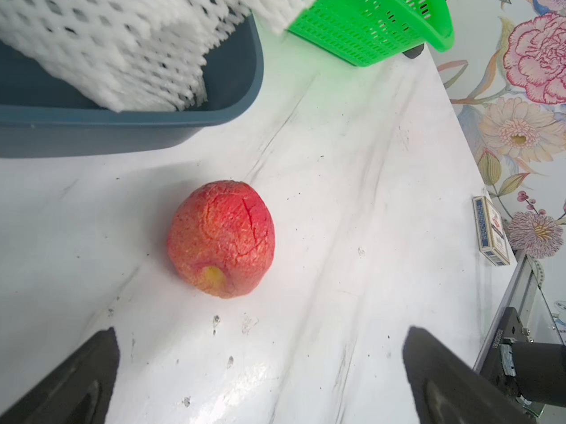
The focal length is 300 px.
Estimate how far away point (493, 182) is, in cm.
63.1
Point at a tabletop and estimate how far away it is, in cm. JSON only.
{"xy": [301, 379], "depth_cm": 20.1}
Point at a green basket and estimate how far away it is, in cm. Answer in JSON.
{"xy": [385, 9], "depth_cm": 25.4}
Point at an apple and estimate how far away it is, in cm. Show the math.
Pixel: (220, 238)
Opposite edges: (192, 285), (255, 190)
Span in pixels = √((255 − 192)² + (285 − 190)²) = 114 px
Real span ≈ 5.1 cm
Depth = focal length × real span ÷ span in pixels = 300 × 5.1 ÷ 114 = 13.4 cm
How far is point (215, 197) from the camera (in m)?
0.136
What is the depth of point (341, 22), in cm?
28.4
